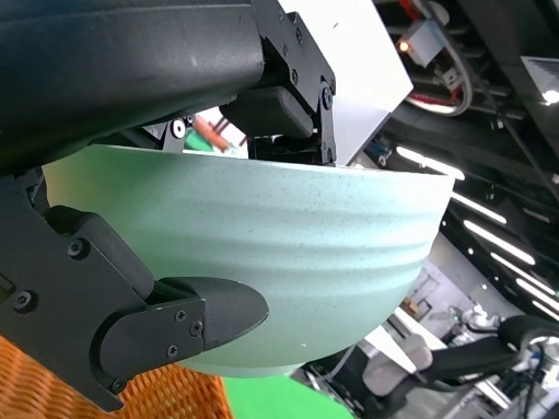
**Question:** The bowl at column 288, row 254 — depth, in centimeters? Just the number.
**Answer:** 15.4

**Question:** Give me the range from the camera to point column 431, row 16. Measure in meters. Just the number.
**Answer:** 4.455

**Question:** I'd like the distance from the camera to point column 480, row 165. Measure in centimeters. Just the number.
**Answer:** 593.8

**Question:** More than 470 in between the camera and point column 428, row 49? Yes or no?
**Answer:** no

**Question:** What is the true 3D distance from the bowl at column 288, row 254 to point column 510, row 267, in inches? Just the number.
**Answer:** 279.2

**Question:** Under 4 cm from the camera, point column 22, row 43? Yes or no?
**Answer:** no

